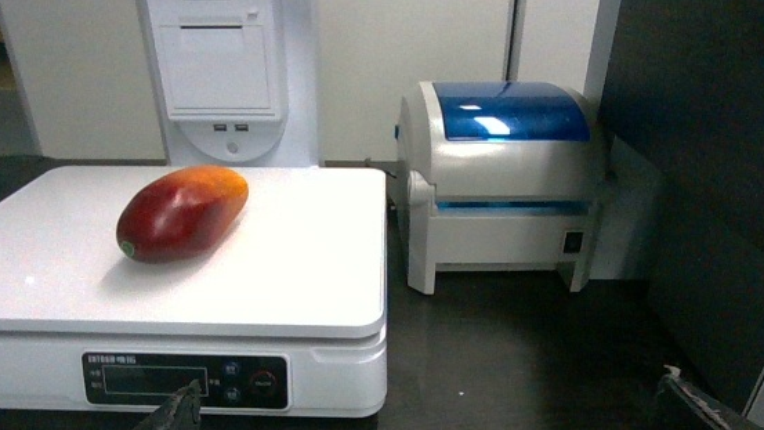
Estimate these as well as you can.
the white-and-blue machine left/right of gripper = Right
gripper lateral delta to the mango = Left 14.0 cm
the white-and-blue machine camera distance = 48.1 cm
